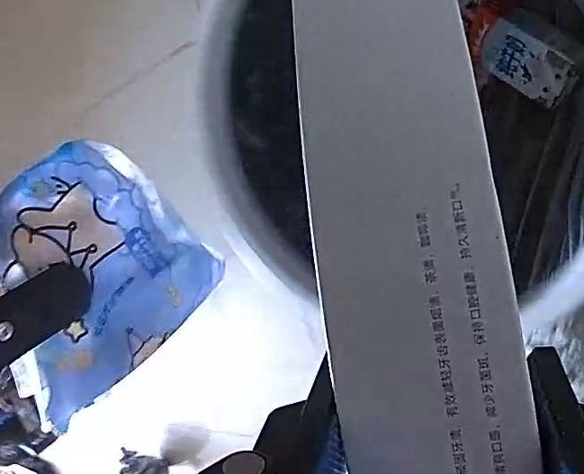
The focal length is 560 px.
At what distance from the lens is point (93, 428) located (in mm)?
1228

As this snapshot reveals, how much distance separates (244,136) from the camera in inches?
12.89

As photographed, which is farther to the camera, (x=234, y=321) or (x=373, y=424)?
(x=234, y=321)

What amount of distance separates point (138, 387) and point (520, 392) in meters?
0.983

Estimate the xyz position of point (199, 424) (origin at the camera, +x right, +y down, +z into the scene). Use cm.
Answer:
(-16.9, 31.2, 89.8)

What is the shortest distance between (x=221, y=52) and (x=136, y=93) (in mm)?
443

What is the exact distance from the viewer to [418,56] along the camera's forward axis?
4.23 inches

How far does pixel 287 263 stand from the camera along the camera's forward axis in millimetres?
312

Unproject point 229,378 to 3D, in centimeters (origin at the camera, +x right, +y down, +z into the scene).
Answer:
(-9.8, 20.3, 79.3)

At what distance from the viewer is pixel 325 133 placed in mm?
110

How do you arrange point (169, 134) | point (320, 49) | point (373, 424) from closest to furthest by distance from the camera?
point (373, 424) → point (320, 49) → point (169, 134)

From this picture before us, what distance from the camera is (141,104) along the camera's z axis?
2.302 ft

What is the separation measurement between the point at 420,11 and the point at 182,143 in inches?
23.44

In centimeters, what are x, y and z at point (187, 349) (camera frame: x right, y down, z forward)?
(-16.4, 16.8, 82.9)

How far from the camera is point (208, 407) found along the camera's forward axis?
86.0cm

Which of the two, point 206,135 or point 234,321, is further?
point 234,321

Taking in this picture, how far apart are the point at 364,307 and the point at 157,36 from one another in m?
0.635

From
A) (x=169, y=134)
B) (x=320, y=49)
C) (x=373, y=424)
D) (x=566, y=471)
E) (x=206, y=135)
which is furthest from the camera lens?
(x=169, y=134)

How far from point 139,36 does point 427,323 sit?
671 mm

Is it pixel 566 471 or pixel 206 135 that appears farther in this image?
pixel 206 135

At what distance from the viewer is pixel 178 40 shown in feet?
2.060

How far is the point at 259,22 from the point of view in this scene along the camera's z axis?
303 mm

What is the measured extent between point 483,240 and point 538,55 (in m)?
0.276
